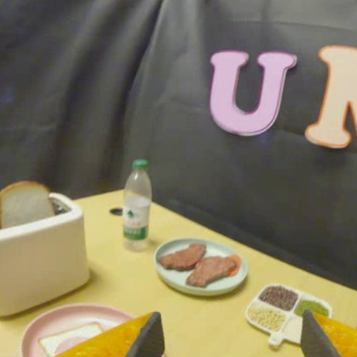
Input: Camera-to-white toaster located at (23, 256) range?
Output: 35.7 centimeters
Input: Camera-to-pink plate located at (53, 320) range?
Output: 34.7 centimeters
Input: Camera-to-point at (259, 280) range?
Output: 56.3 centimeters
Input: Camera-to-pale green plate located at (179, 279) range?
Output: 53.9 centimeters
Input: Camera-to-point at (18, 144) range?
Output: 84.5 centimeters
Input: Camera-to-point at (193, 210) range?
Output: 95.6 centimeters
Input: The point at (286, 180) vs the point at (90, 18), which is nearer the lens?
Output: the point at (286, 180)
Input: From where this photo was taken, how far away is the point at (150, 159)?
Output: 106.2 centimeters
